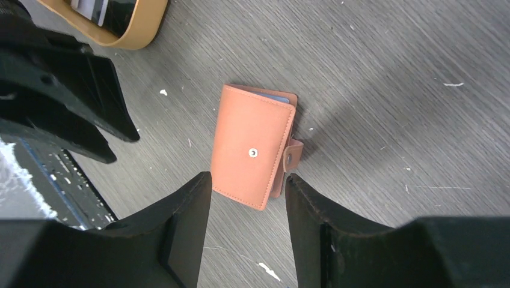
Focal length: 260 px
(1) Could the gripper sweep through the whole right half of the photo and hit the blue strip?
Solution: no
(2) Which side of centre would the blue strip appear on in a copy of this photo wrongly mirrored left-to-right once, left or right?
Solution: right
